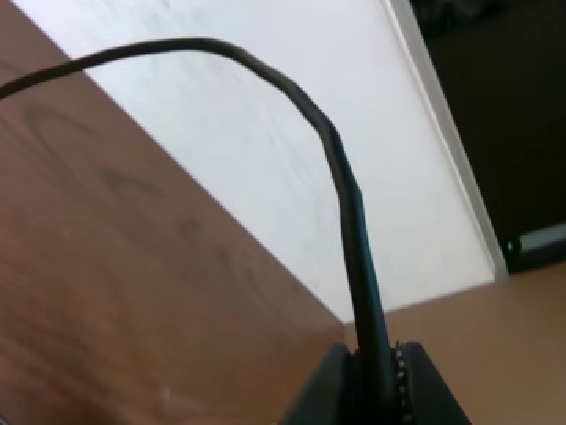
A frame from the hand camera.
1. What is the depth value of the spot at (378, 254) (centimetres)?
Approximately 95.1 cm
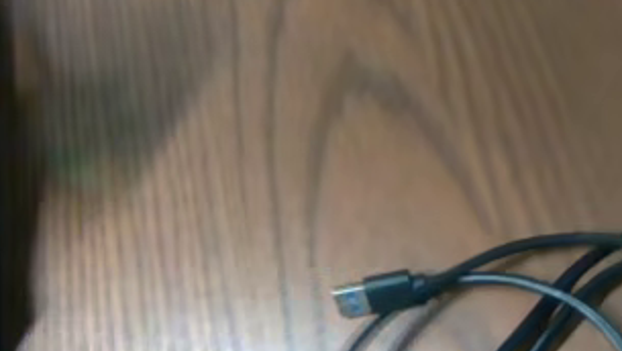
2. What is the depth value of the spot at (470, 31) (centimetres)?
Approximately 29.5 cm
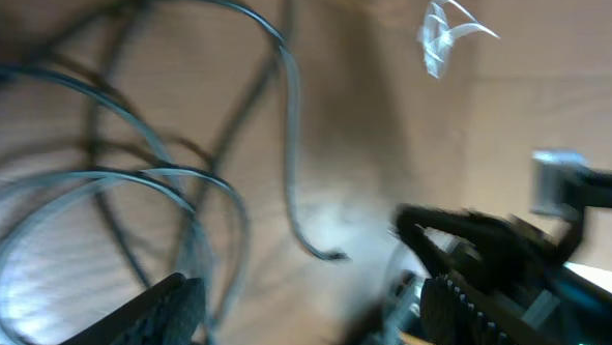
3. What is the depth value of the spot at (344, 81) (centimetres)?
Approximately 33.5 cm
